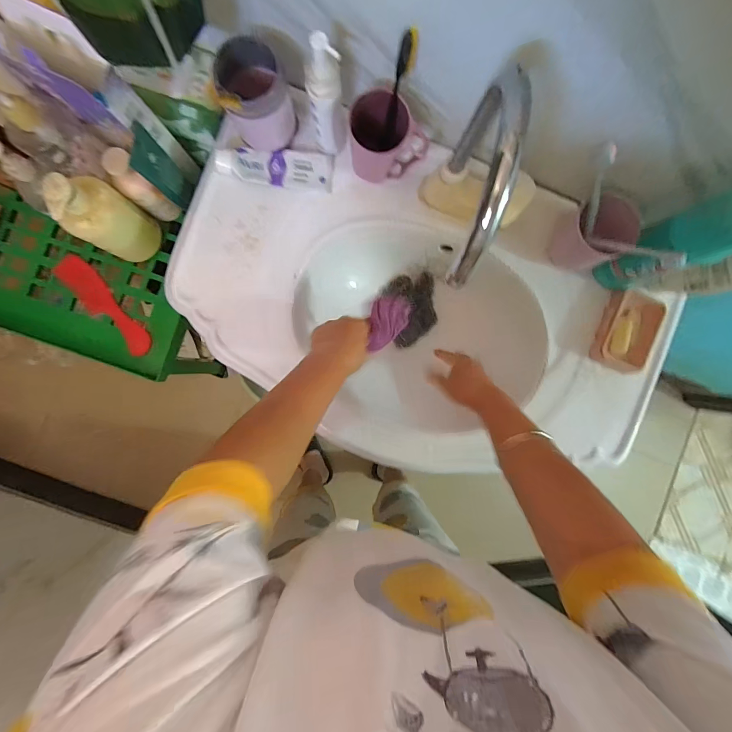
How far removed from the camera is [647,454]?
1295mm

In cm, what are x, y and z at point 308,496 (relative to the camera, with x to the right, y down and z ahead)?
(-13.6, 30.8, 85.0)

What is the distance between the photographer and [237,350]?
546 mm

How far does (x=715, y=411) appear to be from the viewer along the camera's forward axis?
1.237 m

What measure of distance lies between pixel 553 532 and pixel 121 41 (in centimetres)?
64.5

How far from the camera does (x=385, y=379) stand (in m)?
0.650

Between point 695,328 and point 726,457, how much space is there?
512 mm

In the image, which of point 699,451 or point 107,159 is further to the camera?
point 699,451

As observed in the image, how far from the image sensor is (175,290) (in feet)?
1.760

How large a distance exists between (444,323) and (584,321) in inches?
8.60

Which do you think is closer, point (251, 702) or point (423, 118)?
point (251, 702)

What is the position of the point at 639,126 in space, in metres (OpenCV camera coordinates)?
(0.302, -0.265, 0.396)

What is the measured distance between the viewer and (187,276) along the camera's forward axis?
1.762 ft

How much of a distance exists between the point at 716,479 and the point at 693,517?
6.22 inches

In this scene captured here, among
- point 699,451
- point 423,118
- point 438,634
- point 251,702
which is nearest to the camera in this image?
point 251,702

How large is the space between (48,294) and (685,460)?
1862 mm

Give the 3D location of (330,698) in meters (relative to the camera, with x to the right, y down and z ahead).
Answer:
(-0.019, 0.172, 0.186)

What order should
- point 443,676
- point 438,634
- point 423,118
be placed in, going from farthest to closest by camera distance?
1. point 423,118
2. point 438,634
3. point 443,676

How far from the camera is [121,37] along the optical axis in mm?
351

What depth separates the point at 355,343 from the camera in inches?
18.86

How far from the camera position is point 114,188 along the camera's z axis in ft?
1.711

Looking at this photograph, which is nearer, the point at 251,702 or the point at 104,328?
the point at 251,702

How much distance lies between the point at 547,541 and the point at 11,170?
0.824 meters
